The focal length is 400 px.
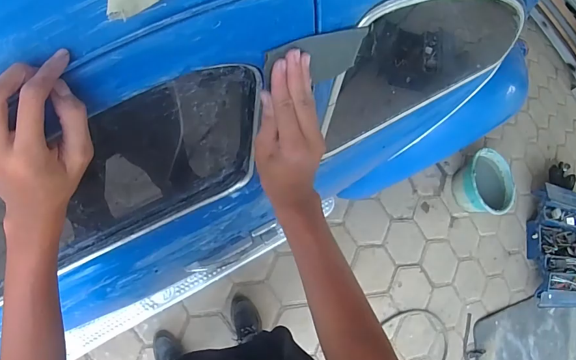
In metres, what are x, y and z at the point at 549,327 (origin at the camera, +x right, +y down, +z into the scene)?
(1.496, 0.719, 1.767)

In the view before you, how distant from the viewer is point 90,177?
15.75 inches

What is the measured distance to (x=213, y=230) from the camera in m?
0.654

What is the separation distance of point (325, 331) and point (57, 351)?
27.8 cm

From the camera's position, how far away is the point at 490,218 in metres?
1.830

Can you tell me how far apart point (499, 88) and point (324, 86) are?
97.5 centimetres

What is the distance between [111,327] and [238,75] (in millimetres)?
1055

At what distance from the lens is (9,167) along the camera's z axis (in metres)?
0.208

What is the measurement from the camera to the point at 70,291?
1.810 feet

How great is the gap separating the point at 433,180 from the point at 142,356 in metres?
1.474

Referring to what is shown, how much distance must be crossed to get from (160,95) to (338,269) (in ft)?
0.833

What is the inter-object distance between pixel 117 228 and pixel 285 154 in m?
0.310

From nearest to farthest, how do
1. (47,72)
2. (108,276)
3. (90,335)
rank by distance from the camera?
(47,72), (108,276), (90,335)

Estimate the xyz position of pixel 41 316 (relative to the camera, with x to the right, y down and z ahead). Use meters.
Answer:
(-0.206, 0.111, 0.276)

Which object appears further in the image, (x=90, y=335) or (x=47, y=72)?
(x=90, y=335)

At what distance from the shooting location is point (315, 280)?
422mm

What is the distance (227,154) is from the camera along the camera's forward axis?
0.549 metres

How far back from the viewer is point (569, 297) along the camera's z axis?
1.758m

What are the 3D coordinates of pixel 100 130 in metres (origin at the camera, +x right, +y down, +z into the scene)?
(-0.174, -0.052, 0.349)

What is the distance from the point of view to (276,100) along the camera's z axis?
37.0cm

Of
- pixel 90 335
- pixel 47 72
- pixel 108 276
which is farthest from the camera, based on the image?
pixel 90 335

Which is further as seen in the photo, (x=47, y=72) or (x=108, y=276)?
(x=108, y=276)
